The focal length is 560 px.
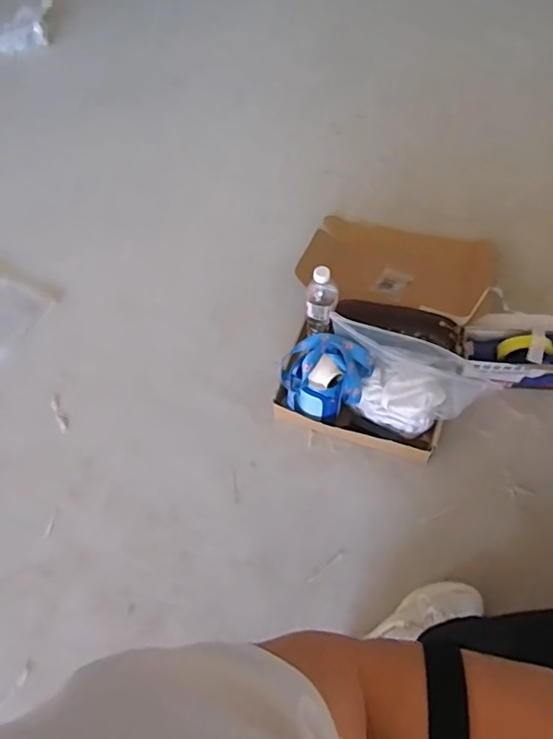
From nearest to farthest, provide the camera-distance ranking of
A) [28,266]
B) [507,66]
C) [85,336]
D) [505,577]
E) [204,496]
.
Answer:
[505,577], [204,496], [85,336], [28,266], [507,66]

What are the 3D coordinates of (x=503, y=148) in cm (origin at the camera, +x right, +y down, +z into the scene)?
(66.3, -64.8, 156.1)

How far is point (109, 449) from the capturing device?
1133 millimetres

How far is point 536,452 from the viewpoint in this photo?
108.7 cm

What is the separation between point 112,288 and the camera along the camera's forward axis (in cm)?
137.4

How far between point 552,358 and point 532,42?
118.8 cm

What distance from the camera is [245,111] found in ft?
5.371

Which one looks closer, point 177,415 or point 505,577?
point 505,577

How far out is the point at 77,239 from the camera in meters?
1.549

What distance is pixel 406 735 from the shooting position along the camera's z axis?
1.044 feet

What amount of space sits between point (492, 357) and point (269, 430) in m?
0.463

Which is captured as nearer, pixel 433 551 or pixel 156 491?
pixel 433 551

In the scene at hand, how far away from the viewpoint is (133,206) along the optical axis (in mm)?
1642

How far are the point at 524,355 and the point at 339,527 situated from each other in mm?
469

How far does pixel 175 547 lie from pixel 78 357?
0.468 m

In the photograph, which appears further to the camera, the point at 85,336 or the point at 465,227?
the point at 465,227

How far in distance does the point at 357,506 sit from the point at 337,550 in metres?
0.082

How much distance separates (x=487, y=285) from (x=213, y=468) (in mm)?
690

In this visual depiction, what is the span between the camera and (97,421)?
3.829 ft

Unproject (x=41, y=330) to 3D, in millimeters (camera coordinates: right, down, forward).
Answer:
(-540, -95, 1279)

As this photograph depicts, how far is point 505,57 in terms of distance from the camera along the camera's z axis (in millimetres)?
1625

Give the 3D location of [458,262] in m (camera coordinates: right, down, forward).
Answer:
(0.404, -0.241, 1.219)

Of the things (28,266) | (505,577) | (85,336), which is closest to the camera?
(505,577)
